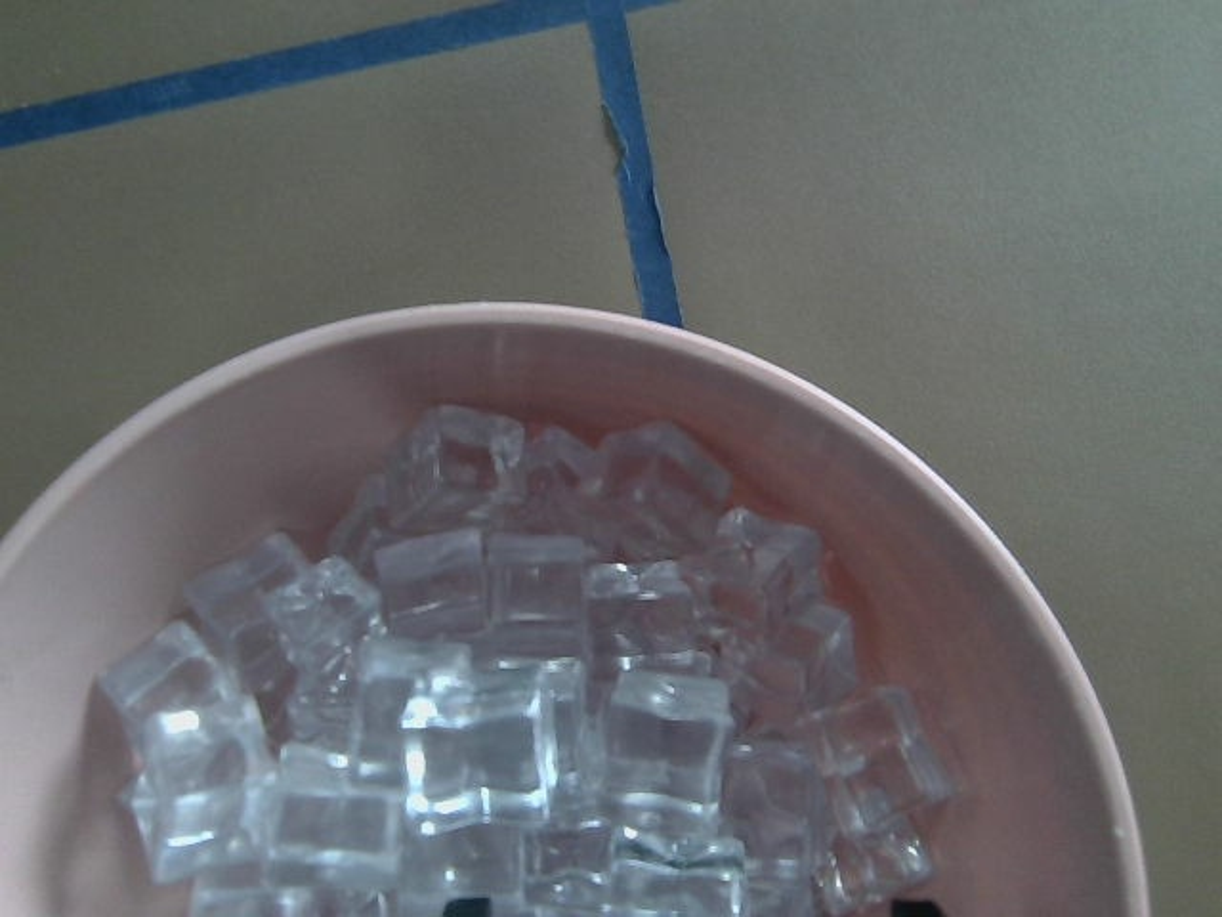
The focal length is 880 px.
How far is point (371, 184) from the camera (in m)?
0.243
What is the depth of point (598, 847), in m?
0.171
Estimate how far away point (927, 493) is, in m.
0.136
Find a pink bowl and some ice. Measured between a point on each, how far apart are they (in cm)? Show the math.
Pink bowl: pixel (264, 444), depth ~ 16.7 cm
Ice: pixel (430, 574), depth ~ 18.7 cm
Difference across the image ~ 3.9 cm
Depth difference = 18.7 - 16.7 = 2.0 cm
Distance = sqrt(difference across the image**2 + depth difference**2) = sqrt(3.9**2 + 2.0**2) = 4.4 cm
